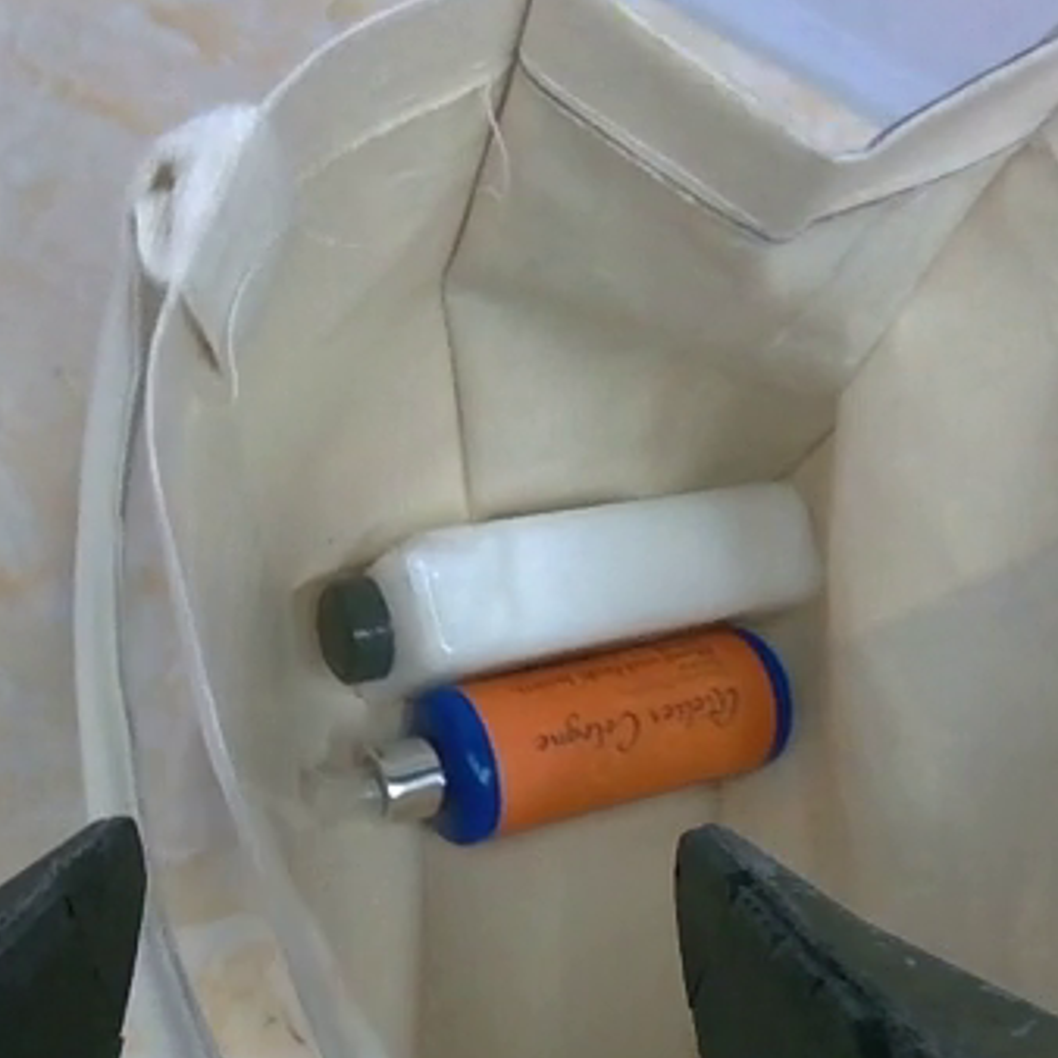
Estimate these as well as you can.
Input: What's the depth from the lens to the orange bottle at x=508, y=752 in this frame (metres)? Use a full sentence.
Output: From where the picture was taken, the orange bottle at x=508, y=752 is about 0.407 metres away.
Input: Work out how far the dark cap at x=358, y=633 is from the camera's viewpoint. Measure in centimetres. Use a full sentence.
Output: The dark cap at x=358, y=633 lies at roughly 39.7 centimetres from the camera.
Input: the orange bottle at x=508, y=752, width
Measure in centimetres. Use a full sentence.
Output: The span of the orange bottle at x=508, y=752 from edge to edge is 5.0 centimetres.
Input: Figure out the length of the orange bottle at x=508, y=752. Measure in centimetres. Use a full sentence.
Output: The longest side of the orange bottle at x=508, y=752 is approximately 15.5 centimetres.
